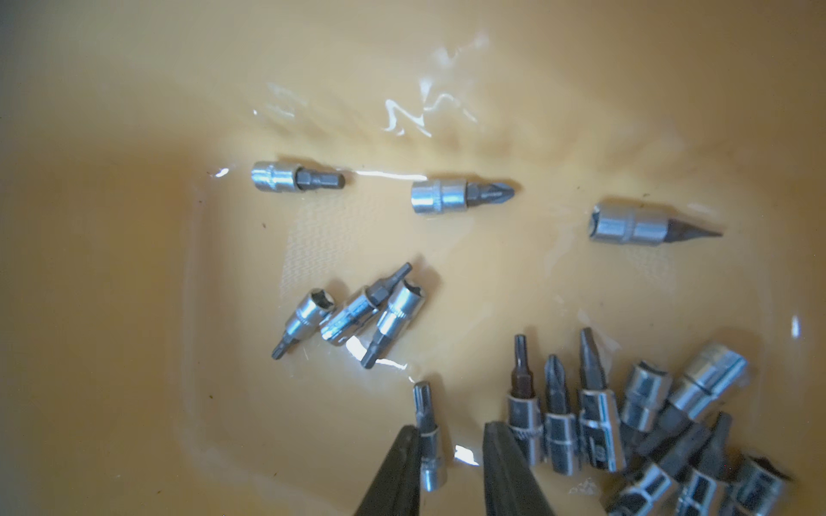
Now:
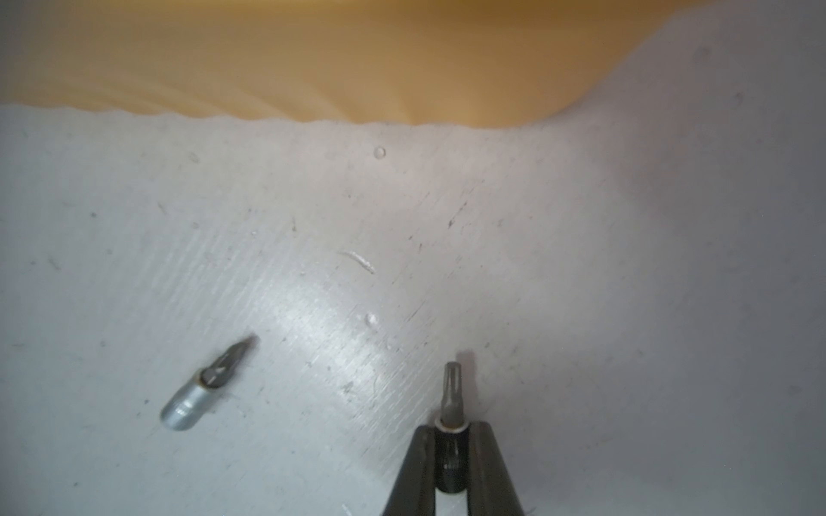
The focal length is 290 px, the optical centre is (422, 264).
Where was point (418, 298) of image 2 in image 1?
out of view
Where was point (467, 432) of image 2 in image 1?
on the gripper
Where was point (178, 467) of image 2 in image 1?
out of view
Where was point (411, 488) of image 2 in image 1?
on the gripper
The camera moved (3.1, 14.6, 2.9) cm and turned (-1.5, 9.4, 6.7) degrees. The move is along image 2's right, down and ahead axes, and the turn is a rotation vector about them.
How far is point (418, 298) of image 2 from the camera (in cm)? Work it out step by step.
Same point in image 1: out of view, so can't triangulate
Depth by eye ≈ 9.3 cm
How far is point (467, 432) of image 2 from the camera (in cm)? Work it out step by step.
Same point in image 1: it moves with the camera, so can't triangulate
Depth by eye ≈ 8.8 cm
